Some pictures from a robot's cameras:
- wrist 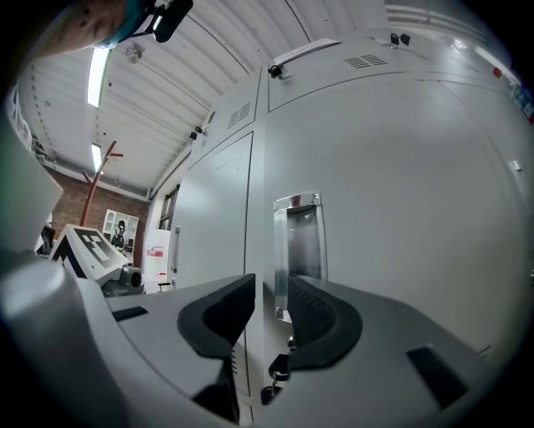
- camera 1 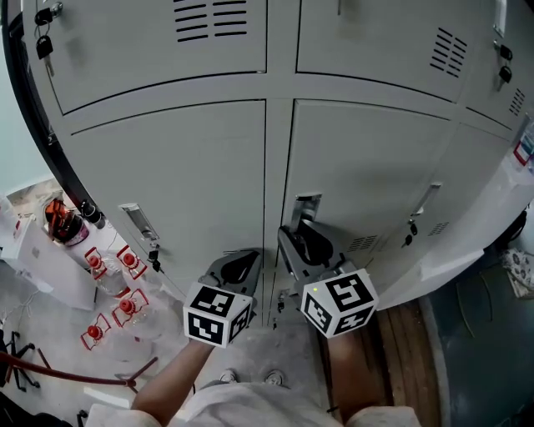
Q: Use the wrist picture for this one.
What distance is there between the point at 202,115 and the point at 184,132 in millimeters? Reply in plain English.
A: They're about 447 millimeters apart.
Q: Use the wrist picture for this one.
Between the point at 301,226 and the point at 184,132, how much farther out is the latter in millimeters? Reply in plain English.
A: Looks like 1471 millimeters.
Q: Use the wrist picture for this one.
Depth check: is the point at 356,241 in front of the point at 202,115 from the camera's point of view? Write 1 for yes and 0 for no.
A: 1
